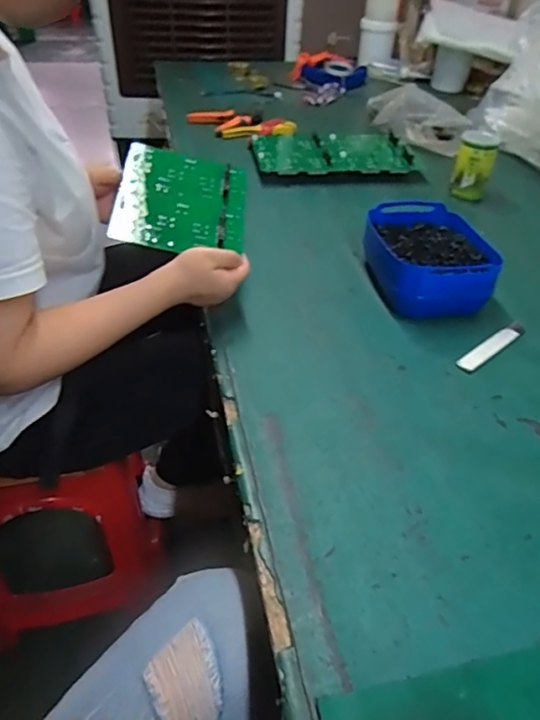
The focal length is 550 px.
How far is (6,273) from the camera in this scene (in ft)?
1.69

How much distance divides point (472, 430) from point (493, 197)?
635mm

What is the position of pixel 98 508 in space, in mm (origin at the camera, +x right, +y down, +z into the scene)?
(-287, 249, 917)

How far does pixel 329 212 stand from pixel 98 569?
88.0 cm

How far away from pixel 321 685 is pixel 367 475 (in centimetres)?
19.9

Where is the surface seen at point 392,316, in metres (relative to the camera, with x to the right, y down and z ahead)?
(0.164, -0.058, 0.733)

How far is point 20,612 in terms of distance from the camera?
3.226ft

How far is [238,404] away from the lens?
1.997ft

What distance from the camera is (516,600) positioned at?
1.474ft

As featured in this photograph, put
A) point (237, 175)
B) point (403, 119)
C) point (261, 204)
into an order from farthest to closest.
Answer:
1. point (403, 119)
2. point (261, 204)
3. point (237, 175)

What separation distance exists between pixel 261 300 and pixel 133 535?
1.827 feet

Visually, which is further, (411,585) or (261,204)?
(261,204)

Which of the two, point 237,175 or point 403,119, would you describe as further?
point 403,119

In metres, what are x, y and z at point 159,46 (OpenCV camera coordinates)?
(-0.377, -1.071, 1.873)

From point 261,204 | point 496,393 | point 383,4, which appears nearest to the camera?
point 496,393

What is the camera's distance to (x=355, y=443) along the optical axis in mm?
573

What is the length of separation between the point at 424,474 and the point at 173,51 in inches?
73.30

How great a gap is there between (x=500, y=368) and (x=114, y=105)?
1.84 m

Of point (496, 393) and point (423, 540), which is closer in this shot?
point (423, 540)

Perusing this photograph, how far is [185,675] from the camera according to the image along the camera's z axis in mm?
461

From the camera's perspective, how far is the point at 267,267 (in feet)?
2.64

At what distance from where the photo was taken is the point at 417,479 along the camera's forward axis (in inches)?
21.25

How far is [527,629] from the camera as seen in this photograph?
1.415 feet
